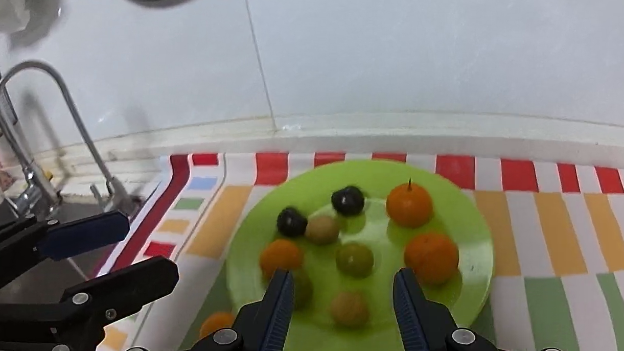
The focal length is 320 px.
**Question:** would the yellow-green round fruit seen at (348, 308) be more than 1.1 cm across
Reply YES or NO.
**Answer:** YES

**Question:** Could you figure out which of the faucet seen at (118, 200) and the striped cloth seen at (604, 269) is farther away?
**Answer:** faucet

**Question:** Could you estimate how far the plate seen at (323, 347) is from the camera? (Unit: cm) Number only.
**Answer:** 19

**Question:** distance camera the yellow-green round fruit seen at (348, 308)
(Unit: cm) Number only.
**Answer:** 20

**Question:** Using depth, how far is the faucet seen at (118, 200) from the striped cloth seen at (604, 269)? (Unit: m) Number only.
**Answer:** 0.56

